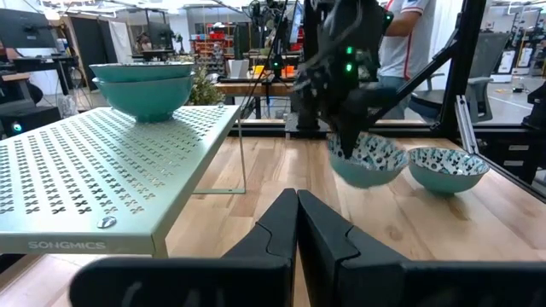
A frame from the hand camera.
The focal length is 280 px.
Question: In the direction the gripper is pointing, how far off is the top bowl @ <152, 71>?
Answer: 9.4 inches

Question: Relative to the hand, does the top bowl @ <152, 71> fall on the left or right?
Answer: left

Question: Up or down in the image to point at the top bowl @ <152, 71>?
Answer: up

